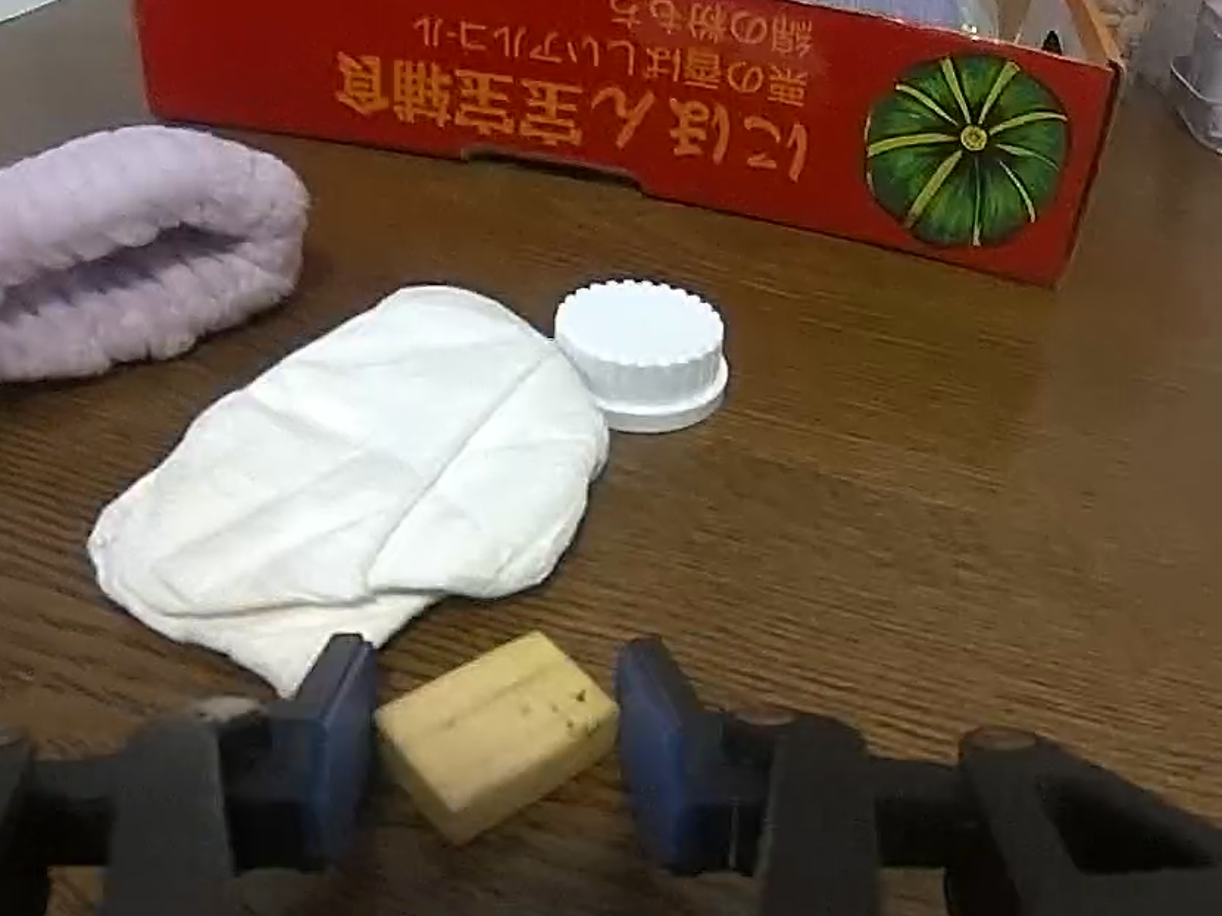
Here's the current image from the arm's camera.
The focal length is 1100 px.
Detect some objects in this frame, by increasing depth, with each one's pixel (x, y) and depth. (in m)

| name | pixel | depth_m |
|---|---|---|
| white cloth | [434, 443] | 0.207 |
| white plastic cap | [650, 355] | 0.230 |

